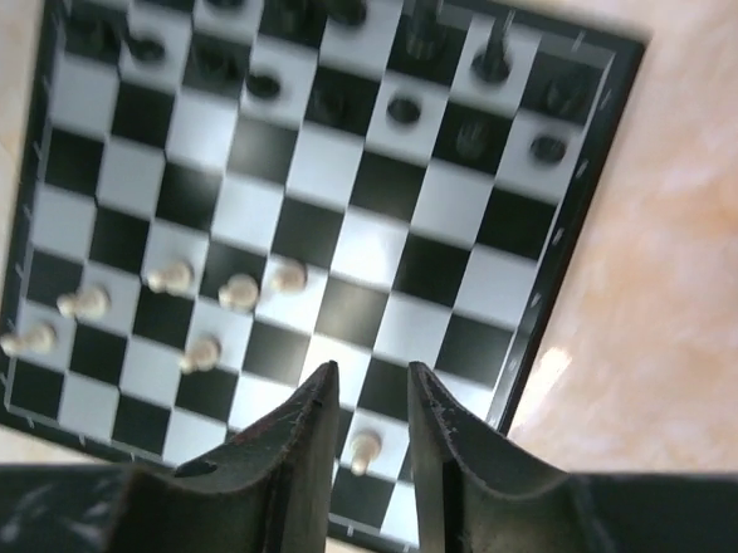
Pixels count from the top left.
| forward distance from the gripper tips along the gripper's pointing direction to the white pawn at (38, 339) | 7.7 centimetres |
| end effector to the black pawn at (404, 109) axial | 13.4 centimetres |
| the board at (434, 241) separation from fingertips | 10.5 centimetres |
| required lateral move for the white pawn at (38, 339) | Left |
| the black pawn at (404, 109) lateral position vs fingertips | Right 1.3 centimetres |
